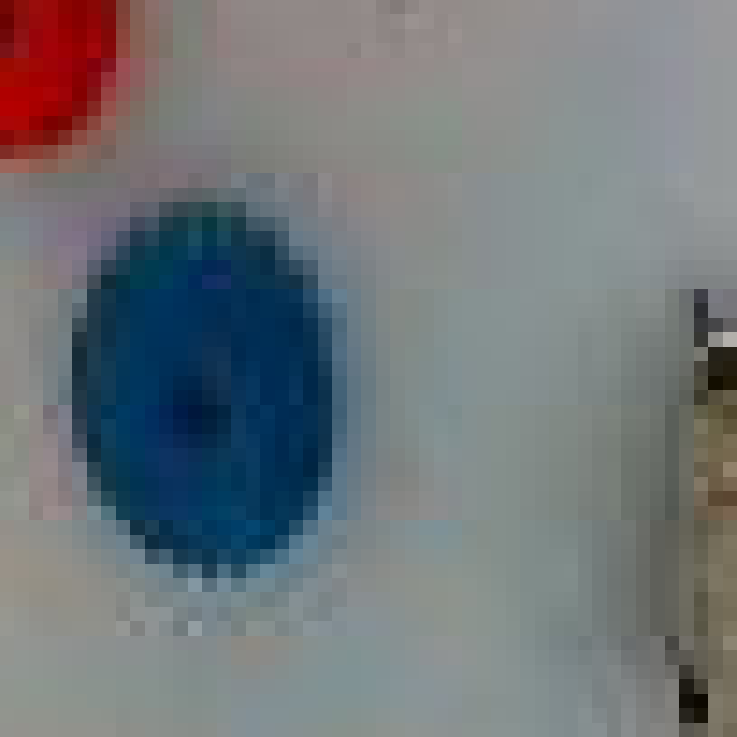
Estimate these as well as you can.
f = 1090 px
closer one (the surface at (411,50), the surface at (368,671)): The surface at (411,50).
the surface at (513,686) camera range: 12.2 inches.
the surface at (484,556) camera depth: 11.9 inches.
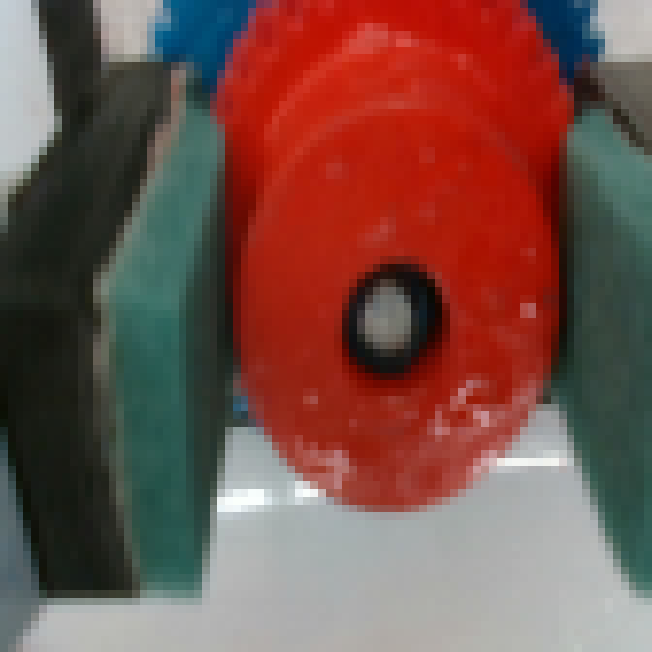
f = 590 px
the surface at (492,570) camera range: 14.3 inches.
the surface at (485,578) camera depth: 14.3 inches.
